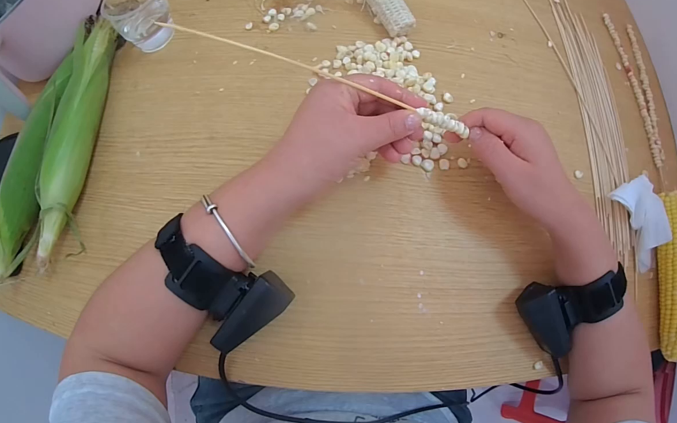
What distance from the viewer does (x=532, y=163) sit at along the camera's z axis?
22.8 centimetres

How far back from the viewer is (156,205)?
29.3cm

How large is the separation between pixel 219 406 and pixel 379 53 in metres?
0.443

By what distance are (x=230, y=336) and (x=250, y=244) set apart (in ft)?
0.248

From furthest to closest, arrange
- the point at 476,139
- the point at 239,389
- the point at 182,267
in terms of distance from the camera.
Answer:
the point at 239,389, the point at 476,139, the point at 182,267

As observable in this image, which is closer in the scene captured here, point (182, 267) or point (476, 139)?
point (182, 267)

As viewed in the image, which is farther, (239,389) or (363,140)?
(239,389)

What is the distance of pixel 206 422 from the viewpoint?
0.374m

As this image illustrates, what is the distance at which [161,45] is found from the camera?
322 millimetres

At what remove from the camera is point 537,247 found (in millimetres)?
293

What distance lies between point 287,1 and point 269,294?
30.1cm

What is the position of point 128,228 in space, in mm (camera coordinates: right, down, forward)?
(-194, 18, 286)

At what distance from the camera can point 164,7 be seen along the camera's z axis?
0.974 feet

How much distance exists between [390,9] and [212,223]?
26.1cm

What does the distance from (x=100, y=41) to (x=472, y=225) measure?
0.421m

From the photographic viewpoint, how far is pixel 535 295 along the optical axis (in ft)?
0.837

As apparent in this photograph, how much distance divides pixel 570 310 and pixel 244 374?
27.8 cm

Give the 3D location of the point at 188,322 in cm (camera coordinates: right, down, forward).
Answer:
(-10.8, 8.0, 23.1)

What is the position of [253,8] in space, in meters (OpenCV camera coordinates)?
(-0.096, -0.221, 0.336)

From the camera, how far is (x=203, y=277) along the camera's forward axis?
0.727ft

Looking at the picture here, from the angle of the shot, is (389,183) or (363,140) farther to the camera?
(389,183)

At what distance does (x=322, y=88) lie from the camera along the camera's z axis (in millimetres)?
227

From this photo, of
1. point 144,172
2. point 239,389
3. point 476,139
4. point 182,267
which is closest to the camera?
point 182,267
